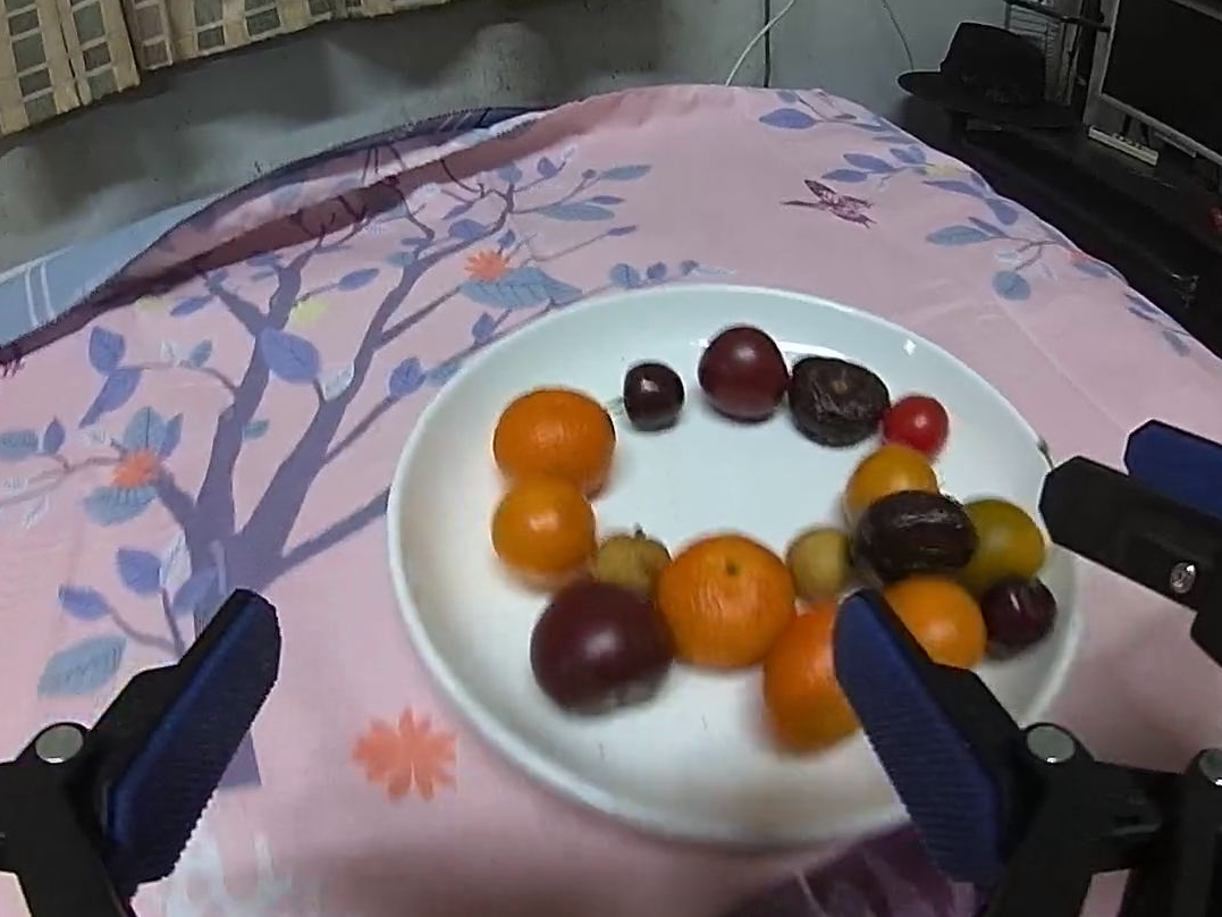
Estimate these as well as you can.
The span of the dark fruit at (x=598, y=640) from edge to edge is 1.5 inches.
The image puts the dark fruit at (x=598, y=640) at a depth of 7.2 inches.
